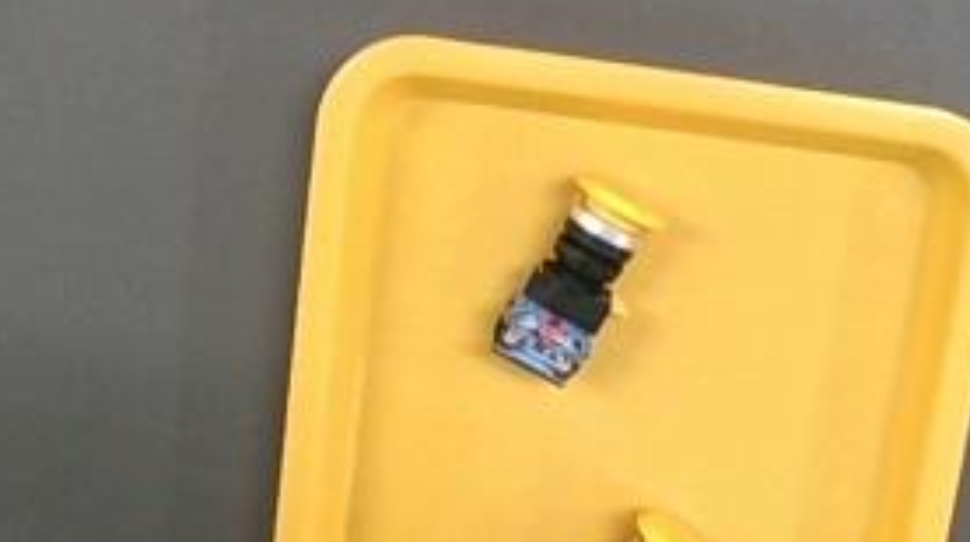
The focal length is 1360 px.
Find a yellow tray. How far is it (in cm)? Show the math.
Position in the image: (779, 389)
Edges: (288, 425), (951, 514)
Size in the image = √((951 − 288)² + (514 − 425)²) = 669 px
Physical size ≈ 26.6 cm
Depth = focal length × physical size ÷ size in the image = 1360 × 26.6 ÷ 669 = 54.1 cm
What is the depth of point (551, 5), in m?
0.532
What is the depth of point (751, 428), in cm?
55.9
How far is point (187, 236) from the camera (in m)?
0.554
